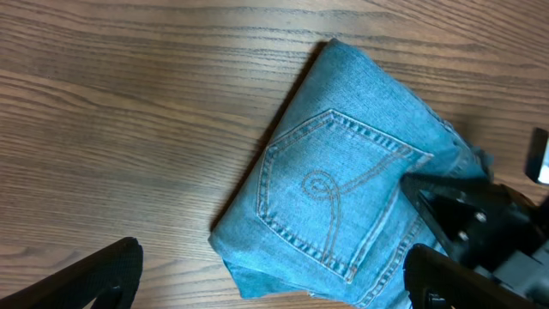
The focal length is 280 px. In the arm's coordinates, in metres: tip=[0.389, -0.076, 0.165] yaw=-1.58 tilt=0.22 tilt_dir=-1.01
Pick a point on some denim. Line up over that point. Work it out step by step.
Denim: pixel (319, 228)
Where the gripper would land: (240, 129)
Error right in the image ≈ 0.065 m
Error up in the image ≈ -0.081 m
Image right, in the arm's axes = (cos(yaw), sin(yaw)) = (cos(-1.58), sin(-1.58)) = (-0.009, -1.000)
Image up, in the arm's axes = (-sin(yaw), cos(yaw)) = (1.000, -0.009)
Move = error right * image right + error up * image up = 0.065 * (-0.009, -1.000) + (-0.081) * (1.000, -0.009) = (-0.082, -0.064) m
Target = tip + move = (0.389, -0.076) + (-0.082, -0.064) = (0.307, -0.140) m
Length of the move = sqrt((-0.082)^2 + (-0.064)^2) = 0.104 m
Lined up before moving (within 0.02 m)? 0.104 >= 0.02, so no
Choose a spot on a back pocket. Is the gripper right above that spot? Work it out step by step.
Back pocket: pixel (336, 164)
Where the gripper would land: (240, 129)
Error right in the image ≈ 0.077 m
Error up in the image ≈ -0.021 m
Image right, in the arm's axes = (cos(yaw), sin(yaw)) = (cos(-1.58), sin(-1.58)) = (-0.009, -1.000)
Image up, in the arm's axes = (-sin(yaw), cos(yaw)) = (1.000, -0.009)
Move = error right * image right + error up * image up = 0.077 * (-0.009, -1.000) + (-0.021) * (1.000, -0.009) = (-0.022, -0.077) m
Target = tip + move = (0.389, -0.076) + (-0.022, -0.077) = (0.367, -0.153) m
Length of the move = sqrt((-0.022)^2 + (-0.077)^2) = 0.080 m
Lined up (within 0.02 m)? 0.080 >= 0.02, so no
